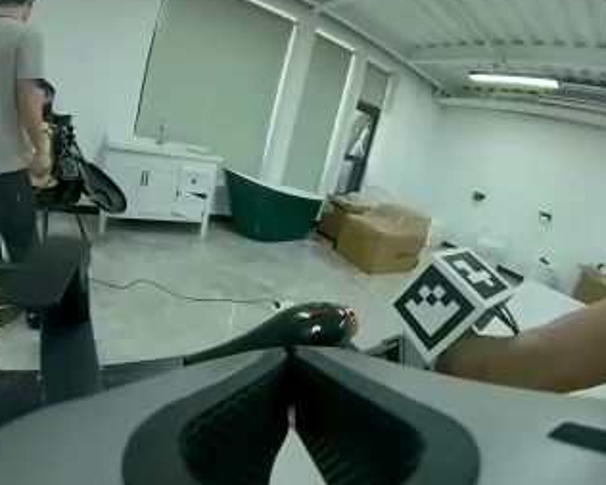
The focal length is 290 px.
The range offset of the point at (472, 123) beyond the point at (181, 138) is 1.58 metres.
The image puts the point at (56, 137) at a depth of 1.31 metres.
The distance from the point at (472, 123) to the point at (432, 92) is 0.88 metres.
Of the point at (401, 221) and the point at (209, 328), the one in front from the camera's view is the point at (209, 328).
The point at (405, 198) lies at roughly 5.05 metres from the camera.
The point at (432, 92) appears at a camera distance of 4.46 metres.
